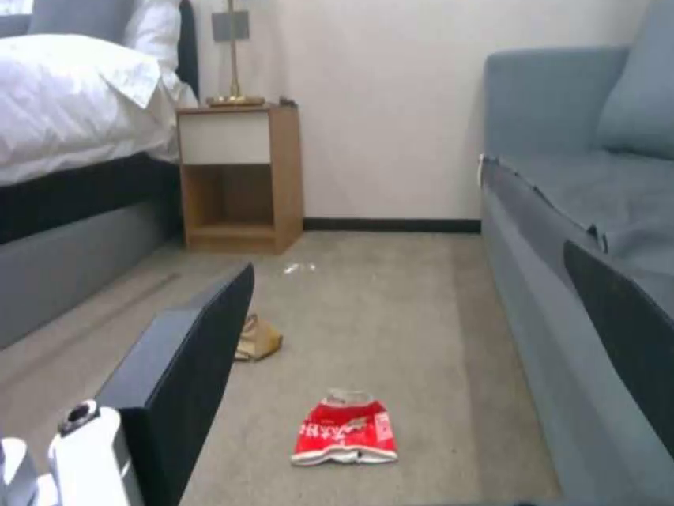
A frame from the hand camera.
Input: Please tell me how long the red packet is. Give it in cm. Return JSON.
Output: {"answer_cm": 15.5}
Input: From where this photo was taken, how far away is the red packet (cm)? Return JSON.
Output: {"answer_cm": 65.3}
